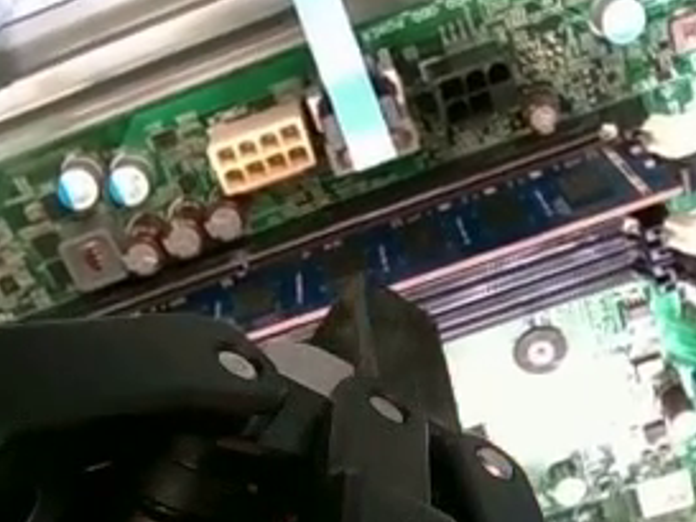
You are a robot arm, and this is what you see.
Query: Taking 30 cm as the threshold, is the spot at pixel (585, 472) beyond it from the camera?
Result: No.
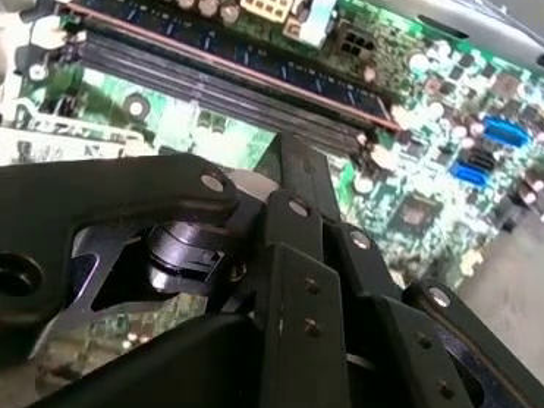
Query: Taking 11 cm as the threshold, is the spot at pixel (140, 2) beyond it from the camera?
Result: Yes.
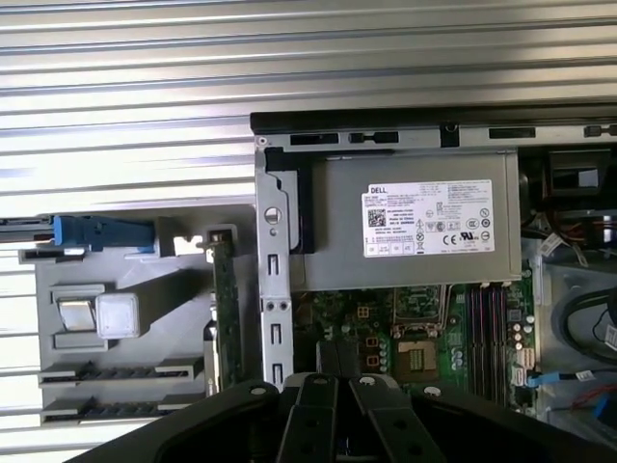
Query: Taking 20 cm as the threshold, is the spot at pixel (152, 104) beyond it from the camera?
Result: Yes.
